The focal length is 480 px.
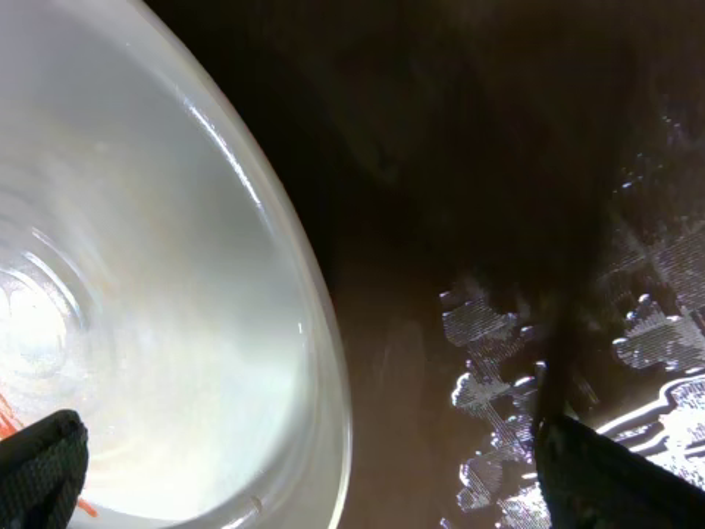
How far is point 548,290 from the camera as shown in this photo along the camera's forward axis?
91 mm

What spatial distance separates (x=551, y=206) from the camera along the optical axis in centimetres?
8.5

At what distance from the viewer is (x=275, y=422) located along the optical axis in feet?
0.383

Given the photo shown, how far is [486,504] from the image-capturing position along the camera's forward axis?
112 mm

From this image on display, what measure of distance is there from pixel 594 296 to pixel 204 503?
11.7 centimetres

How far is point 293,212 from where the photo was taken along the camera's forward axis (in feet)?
0.314

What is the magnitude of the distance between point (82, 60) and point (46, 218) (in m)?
0.041

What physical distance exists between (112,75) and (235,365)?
0.227 feet

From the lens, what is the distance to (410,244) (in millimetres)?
93

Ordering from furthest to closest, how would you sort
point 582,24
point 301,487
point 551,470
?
1. point 301,487
2. point 551,470
3. point 582,24

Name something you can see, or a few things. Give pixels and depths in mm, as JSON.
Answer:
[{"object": "white plate", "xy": [138, 265], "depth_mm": 110}]

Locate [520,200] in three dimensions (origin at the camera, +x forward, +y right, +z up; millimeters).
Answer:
(86, 29, 11)

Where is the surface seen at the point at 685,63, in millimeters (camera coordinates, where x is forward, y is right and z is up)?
(73, 48, 29)

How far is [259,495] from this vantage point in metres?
0.128

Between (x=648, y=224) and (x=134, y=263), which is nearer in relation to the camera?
(x=648, y=224)

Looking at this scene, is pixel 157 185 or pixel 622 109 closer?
pixel 622 109

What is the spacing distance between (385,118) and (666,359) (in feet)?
0.219

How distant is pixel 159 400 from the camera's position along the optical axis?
124 millimetres
